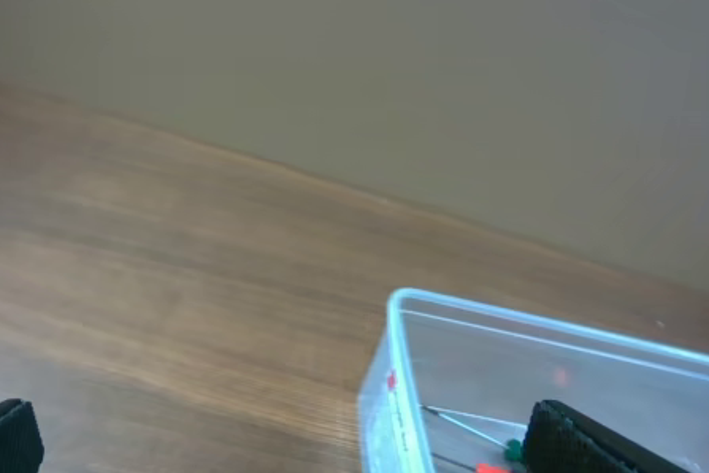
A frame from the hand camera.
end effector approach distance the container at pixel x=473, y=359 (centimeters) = 21.4
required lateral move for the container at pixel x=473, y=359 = right
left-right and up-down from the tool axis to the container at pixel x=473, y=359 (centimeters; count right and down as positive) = [13.0, 15.7]
